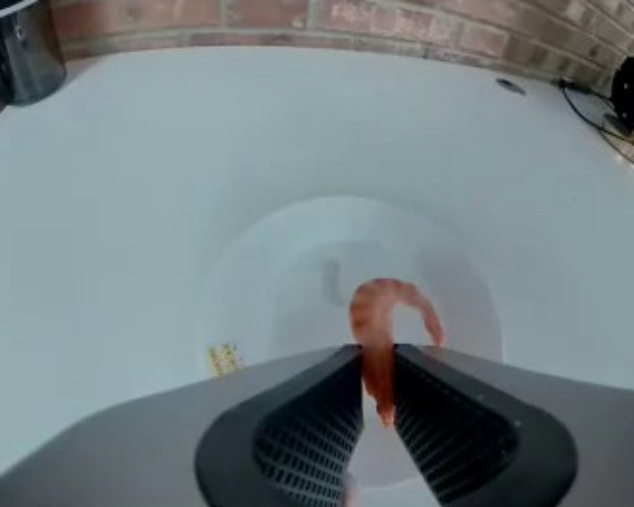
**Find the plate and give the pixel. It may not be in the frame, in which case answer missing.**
column 273, row 281

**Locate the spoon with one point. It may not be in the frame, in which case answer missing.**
missing

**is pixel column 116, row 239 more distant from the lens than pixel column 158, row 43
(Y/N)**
N

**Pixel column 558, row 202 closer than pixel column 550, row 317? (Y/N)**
N

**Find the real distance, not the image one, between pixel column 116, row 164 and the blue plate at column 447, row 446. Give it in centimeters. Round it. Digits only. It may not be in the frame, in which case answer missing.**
missing

